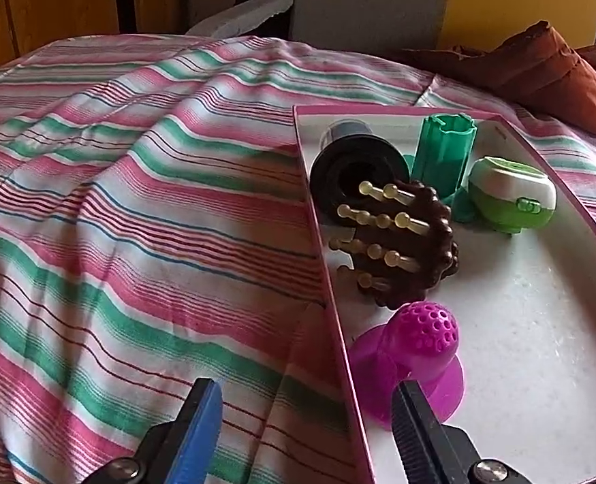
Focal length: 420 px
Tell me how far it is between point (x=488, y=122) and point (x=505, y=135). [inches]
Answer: 0.8 in
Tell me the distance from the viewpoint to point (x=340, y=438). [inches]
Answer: 6.3 in
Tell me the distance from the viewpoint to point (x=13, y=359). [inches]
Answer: 6.8 in
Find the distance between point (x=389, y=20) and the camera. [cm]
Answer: 91.2 cm
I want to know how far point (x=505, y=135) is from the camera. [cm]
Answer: 32.6 cm
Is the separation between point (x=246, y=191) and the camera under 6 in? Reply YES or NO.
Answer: NO
